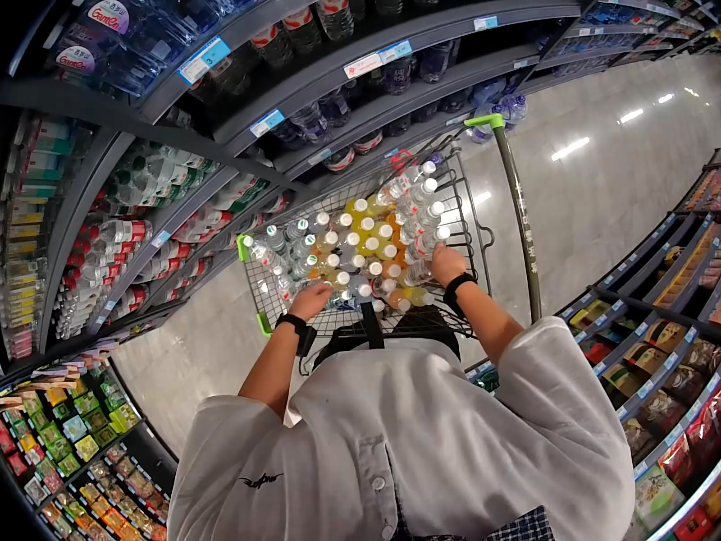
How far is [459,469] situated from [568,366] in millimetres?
198

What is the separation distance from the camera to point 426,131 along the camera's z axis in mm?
1306

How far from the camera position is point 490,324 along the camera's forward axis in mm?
417

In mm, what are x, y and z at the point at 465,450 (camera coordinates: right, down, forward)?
(90, 161, 196)

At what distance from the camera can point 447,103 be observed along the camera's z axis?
46.34 inches

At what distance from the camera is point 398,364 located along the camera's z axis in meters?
0.400

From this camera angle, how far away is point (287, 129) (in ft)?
2.461

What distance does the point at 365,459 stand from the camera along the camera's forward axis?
19.9 cm

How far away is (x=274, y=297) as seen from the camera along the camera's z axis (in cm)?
101.0

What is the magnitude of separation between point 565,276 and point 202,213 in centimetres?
203.0

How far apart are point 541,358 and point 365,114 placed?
90.8 centimetres

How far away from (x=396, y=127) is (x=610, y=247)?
5.773 feet

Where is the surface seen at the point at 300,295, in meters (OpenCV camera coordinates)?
(-0.135, 0.056, 0.612)

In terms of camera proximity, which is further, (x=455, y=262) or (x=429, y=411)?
(x=455, y=262)

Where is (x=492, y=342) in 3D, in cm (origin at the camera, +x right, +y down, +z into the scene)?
(21.8, 12.1, 41.5)

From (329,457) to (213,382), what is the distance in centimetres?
216.2

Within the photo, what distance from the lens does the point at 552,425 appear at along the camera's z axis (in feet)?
0.604

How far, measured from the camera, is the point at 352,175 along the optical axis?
1.377 metres

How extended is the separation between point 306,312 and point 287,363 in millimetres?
131
